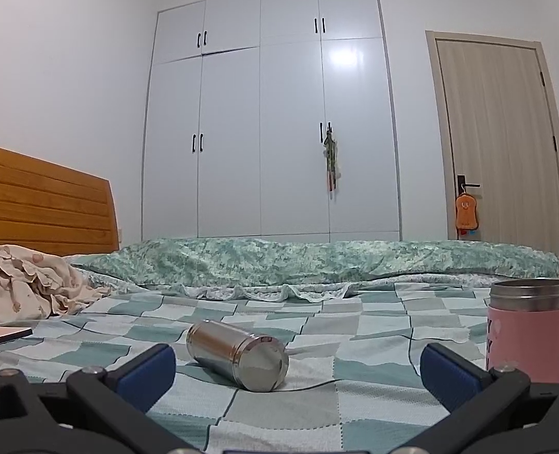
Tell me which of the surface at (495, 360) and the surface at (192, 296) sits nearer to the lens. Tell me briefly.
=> Closer: the surface at (495, 360)
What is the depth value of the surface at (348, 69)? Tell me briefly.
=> Maybe 246 cm.
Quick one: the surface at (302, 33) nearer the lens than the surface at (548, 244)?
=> no
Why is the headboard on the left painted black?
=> It isn't black; it's orange-brown wood.
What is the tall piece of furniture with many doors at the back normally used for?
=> Storing clothes and household things.
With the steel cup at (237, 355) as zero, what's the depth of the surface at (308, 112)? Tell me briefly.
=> It's 210 cm deeper.
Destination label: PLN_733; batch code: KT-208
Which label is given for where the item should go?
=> The item should go to the place labelled PLN_733.
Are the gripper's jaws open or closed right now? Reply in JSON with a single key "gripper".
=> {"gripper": "open"}
